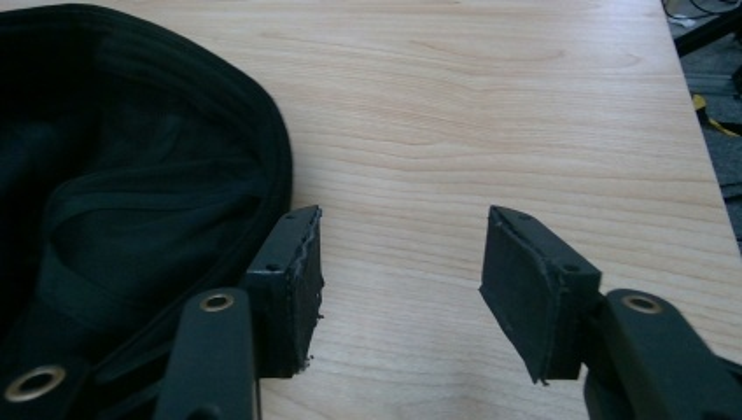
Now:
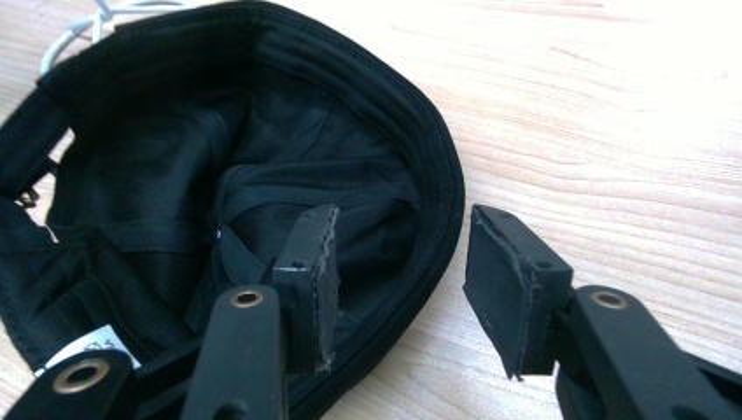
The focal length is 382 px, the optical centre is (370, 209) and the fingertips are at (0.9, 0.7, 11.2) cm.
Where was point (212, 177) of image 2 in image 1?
[42, 193]
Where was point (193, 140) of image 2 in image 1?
[10, 154]
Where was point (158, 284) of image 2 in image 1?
out of view
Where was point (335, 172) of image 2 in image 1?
[180, 175]
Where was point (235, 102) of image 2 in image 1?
[79, 114]
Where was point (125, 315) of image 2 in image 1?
out of view
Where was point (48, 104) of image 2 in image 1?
out of view
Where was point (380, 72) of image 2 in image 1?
[218, 69]
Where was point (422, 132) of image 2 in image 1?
[259, 122]
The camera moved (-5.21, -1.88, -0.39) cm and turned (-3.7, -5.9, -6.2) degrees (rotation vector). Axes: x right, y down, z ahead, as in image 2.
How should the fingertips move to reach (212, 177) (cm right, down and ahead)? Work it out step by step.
Match in image 1: (42, 193)
Lens distortion: small
With the camera's turn undone = (42, 193) rotated by (3.7, 5.9, 6.2) degrees = (107, 139)
Parallax in x = 107 - 212 = -105 px
Pixels from centre = 107 - 370 = -263 px
Depth = (focal length * move right - pixels from centre * move ahead) / parallax = (382 * (-5.21) - (-263) * (-0.39)) / (-105) = (-1990.22 - 102.57) / (-105) = -2092.79 / (-105) = 19.9 cm
Right of the camera = (x - centre x) * depth / focal length = (212 - 370) * 19.9 / 382 = -8.2 cm
Down from the camera = (y - centre y) * depth / focal length = (177 - 209) * 19.9 / 382 = -1.7 cm
Offset = (right, down, depth) - fingertips = (-8.2, -1.7, 19.9) - (0.9, 0.7, 11.2) = (-9.1, -2.4, 8.7) cm
Between the fingers? no
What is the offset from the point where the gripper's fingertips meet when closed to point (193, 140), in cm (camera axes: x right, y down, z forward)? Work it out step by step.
Match in image 1: (10, 154)
Lens distortion: small
With the camera's turn undone = (10, 154) rotated by (3.7, 5.9, 6.2) degrees = (82, 100)
Parallax in x = 82 - 193 = -111 px
Pixels from centre = 82 - 370 = -288 px
Depth = (focal length * move right - pixels from centre * move ahead) / parallax = (382 * (-5.21) - (-288) * (-0.39)) / (-111) = (-1990.22 - 112.32) / (-111) = -2102.54 / (-111) = 18.9 cm
Right of the camera = (x - centre x) * depth / focal length = (193 - 370) * 18.9 / 382 = -8.8 cm
Down from the camera = (y - centre y) * depth / focal length = (140 - 209) * 18.9 / 382 = -3.4 cm
Offset = (right, down, depth) - fingertips = (-8.8, -3.4, 18.9) - (0.9, 0.7, 11.2) = (-9.7, -4.1, 7.7) cm
Between the fingers? no
